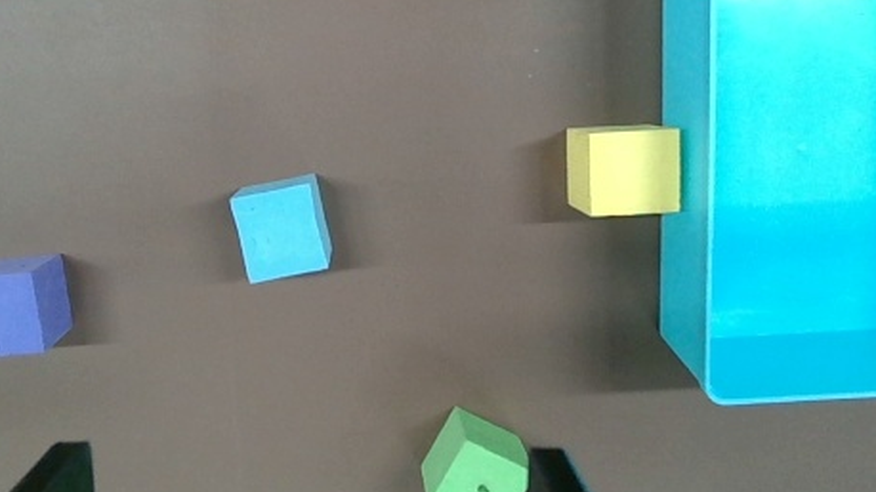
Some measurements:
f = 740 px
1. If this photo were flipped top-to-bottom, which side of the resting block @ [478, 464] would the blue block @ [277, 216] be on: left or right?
Left.
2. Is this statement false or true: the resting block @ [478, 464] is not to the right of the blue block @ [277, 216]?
False.
